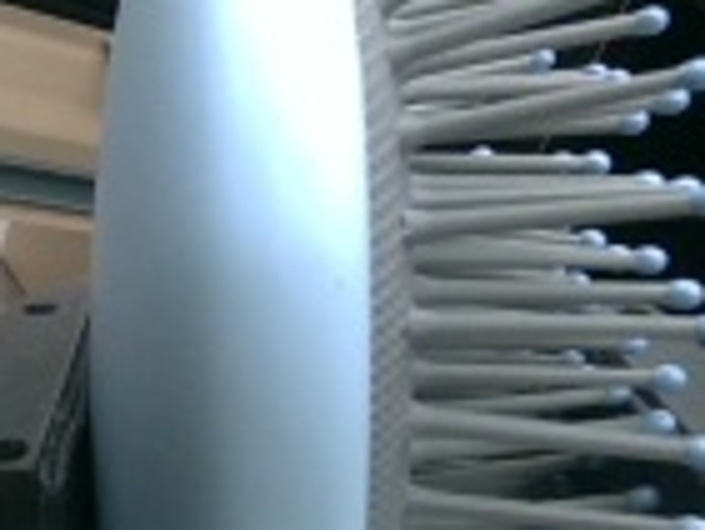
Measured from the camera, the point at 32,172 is 141 centimetres away.
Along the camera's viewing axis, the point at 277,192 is 7 centimetres out.
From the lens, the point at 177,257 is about 7 centimetres away.
